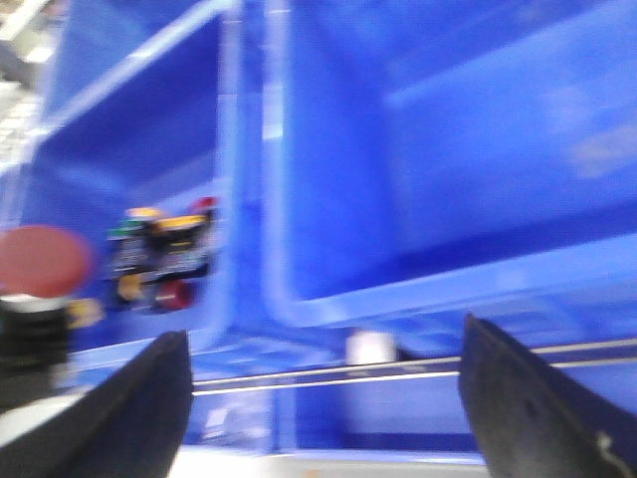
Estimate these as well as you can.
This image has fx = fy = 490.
**Question:** Lateral offset, tool tip to the blue crate at (x=450, y=163)?
**Answer:** 4.6 in right

**Question:** Say the depth of the blue crate at (x=450, y=163).
**Answer:** 17.5 in

